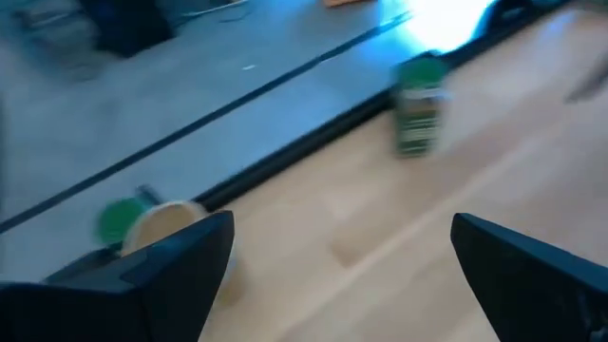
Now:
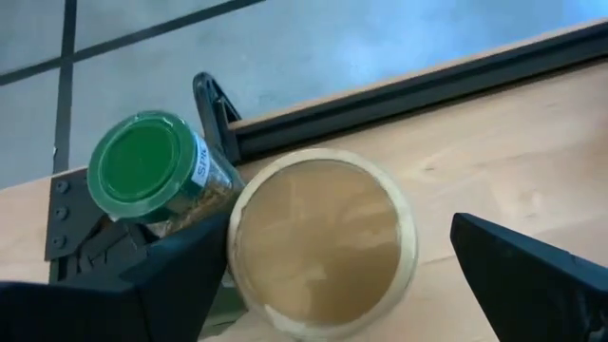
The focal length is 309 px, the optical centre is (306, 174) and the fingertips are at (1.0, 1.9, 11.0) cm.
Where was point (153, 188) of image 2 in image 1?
[127, 225]
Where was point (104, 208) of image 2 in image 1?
[103, 241]
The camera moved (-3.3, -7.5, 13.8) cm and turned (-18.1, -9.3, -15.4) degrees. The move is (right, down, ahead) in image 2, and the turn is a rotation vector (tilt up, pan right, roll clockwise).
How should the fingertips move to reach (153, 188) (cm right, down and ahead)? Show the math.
Same point in image 1: (127, 225)
Lens distortion: small
Corrected for the turn = (127, 225) rotated by (18.1, 9.3, 15.4) degrees = (192, 87)
Disparity in y = 87 - 188 = -101 px
Pixels from centre = 87 - 174 = -87 px
Depth = (focal length × move down - pixels from centre × move ahead) / disparity = (309 × (-7.5) - (-87) × 13.8) / (-101) = (-2317.5 - (-1200.6)) / (-101) = -1116.9 / (-101) = 11.1 cm
Right of the camera = (x - centre x) × depth / focal length = (153 - 306) × 11.1 / 309 = -5.5 cm
Down from the camera = (y - centre y) × depth / focal length = (188 - 174) × 11.1 / 309 = 0.5 cm
From the fingertips = (right, down, depth) - fingertips = (-5.5, 0.5, 11.1) - (1.0, 1.9, 11.0) = (-6.5, -1.4, 0.1) cm
Would the fingertips close on that exact spot? no
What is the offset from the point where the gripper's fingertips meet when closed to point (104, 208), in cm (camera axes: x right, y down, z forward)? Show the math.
Same point in image 1: (103, 241)
Lens distortion: small
Corrected for the turn = (103, 241) rotated by (18.1, 9.3, 15.4) degrees = (170, 96)
Disparity in y = 96 - 208 = -112 px
Pixels from centre = 96 - 174 = -78 px
Depth = (focal length × move down - pixels from centre × move ahead) / disparity = (309 × (-7.5) - (-78) × 13.8) / (-112) = (-2317.5 - (-1076.4)) / (-112) = -1241.1 / (-112) = 11.1 cm
Right of the camera ≈ -7.4 cm
Down from the camera ≈ 1.3 cm
From the fingertips = (right, down, depth) - fingertips = (-7.4, 1.3, 11.1) - (1.0, 1.9, 11.0) = (-8.4, -0.6, 0.1) cm
Would the fingertips close on that exact spot? no
